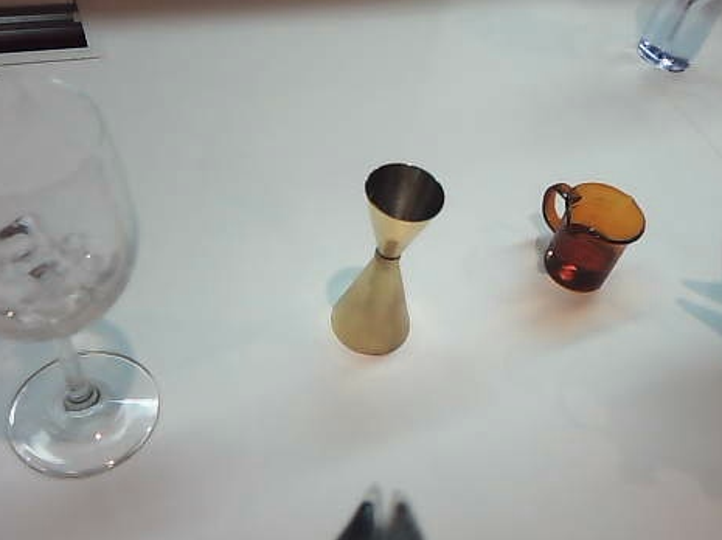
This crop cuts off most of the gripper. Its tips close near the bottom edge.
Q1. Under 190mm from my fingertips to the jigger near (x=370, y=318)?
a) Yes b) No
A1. b

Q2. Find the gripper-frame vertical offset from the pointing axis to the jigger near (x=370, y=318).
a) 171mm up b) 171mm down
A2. b

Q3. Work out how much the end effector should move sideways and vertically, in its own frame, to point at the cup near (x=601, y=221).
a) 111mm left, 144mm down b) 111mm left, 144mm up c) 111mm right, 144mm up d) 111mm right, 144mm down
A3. d

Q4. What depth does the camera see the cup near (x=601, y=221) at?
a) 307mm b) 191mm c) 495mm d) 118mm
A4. c

